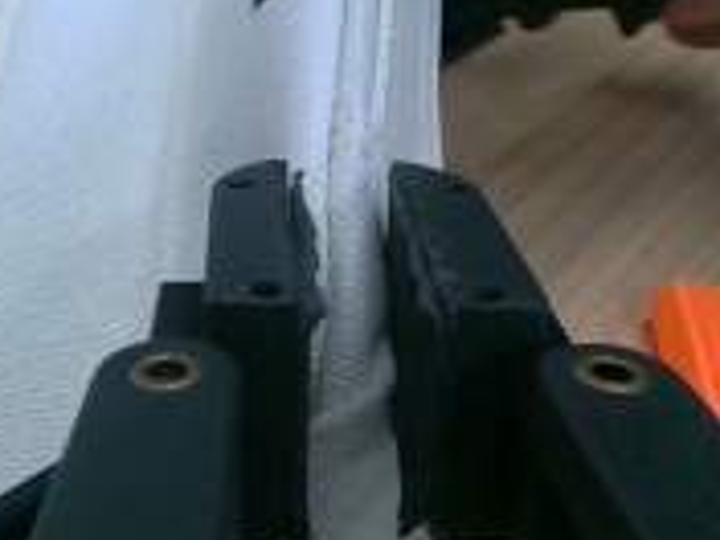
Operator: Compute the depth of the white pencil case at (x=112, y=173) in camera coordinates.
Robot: 180 mm
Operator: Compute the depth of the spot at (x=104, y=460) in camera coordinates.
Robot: 65 mm
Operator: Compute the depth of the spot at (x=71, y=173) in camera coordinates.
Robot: 179 mm
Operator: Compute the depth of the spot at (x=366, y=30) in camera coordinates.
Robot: 152 mm
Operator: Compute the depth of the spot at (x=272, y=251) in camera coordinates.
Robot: 93 mm
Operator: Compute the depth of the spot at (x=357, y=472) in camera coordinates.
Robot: 107 mm
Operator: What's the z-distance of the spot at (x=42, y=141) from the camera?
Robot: 183 mm
